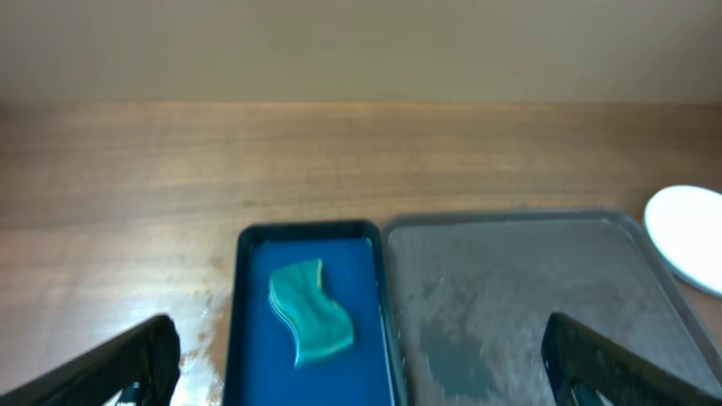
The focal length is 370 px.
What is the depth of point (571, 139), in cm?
68.1
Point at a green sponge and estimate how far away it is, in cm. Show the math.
Position in the image: (317, 320)
Edge pixels: (290, 265), (328, 356)
Size in the image = sqrt((328 - 290)^2 + (356 - 265)^2) = 99 px
Real size: about 11.7 cm
Depth = focal length * real size / size in the image = 370 * 11.7 / 99 = 43.7 cm
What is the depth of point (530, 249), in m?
0.532
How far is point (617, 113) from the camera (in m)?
0.736
